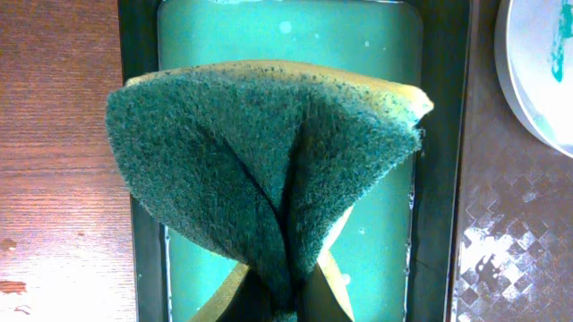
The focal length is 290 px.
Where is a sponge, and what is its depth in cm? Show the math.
Position in the image: (255, 142)
Edge pixels: (179, 69), (353, 204)
Size in pixels = √((353 − 179)² + (204 − 69)²) = 220 px
Real size ≈ 5.0 cm
Distance from the camera = focal length × real size ÷ size in pixels = 290 × 5.0 ÷ 220 = 6.6 cm
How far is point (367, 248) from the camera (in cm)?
21.2
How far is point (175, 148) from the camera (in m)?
0.068
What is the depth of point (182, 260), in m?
0.200
